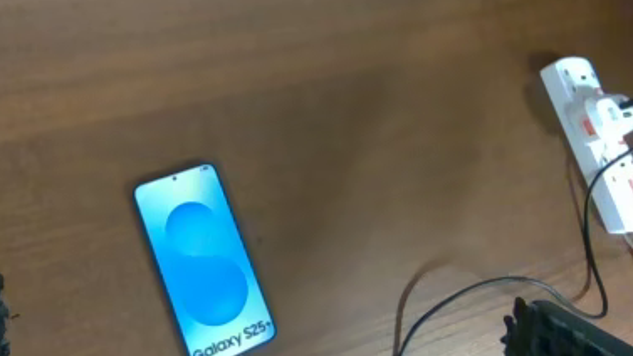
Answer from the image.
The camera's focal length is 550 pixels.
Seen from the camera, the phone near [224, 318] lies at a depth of 44.2 cm.
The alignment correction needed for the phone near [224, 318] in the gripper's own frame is 3.6 cm left and 25.8 cm down.
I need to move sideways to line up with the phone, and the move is 3.6 cm left.
